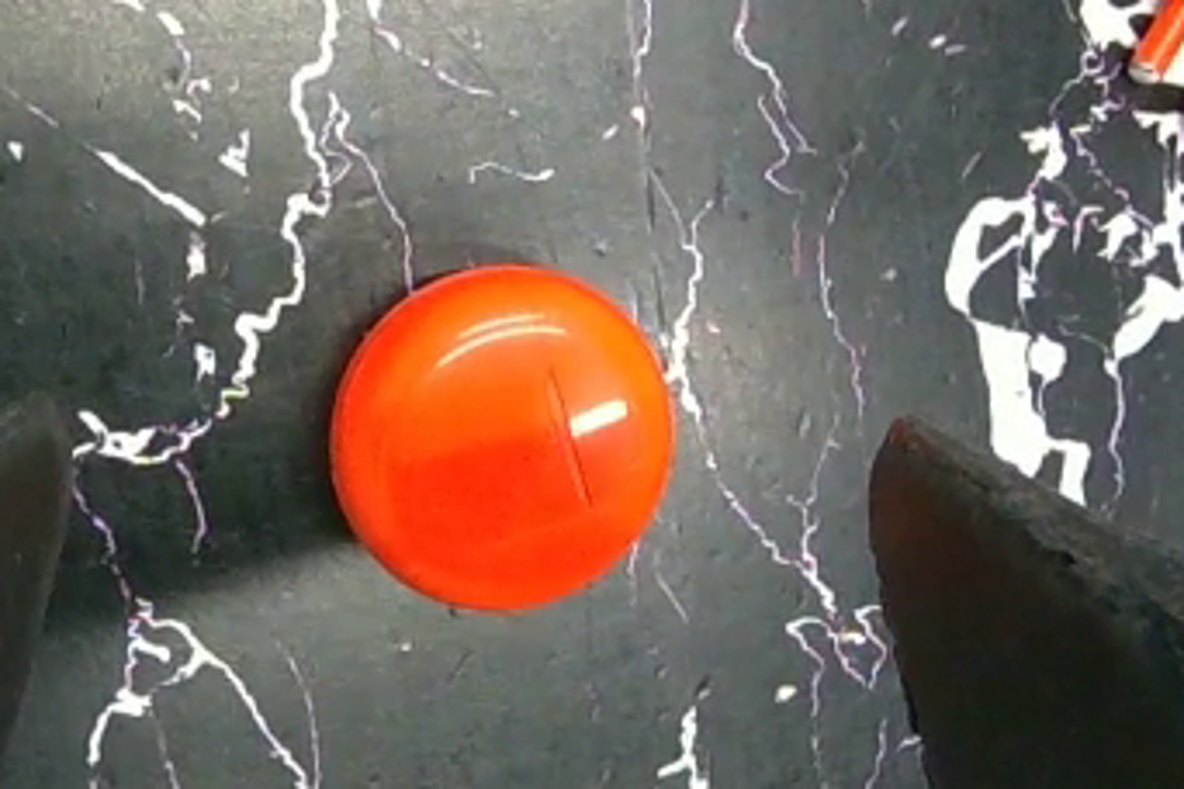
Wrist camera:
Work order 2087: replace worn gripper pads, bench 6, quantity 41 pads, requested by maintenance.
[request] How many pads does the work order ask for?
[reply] 41 pads
[request] Would the object seen at <503, 437> make it through a 8 centimetres-wide passage? (yes/no)
[reply] Yes
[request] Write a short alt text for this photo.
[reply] A glossy orange-red disc-like object sits on a black marble-patterned surface between two dark gripper fingers.
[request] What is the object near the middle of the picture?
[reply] A shiny, round, orange-red object
[request] How much distance separates the camera from the object seen at <503, 437>?
[reply] 18.4 centimetres
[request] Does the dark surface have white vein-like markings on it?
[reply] Yes, it does
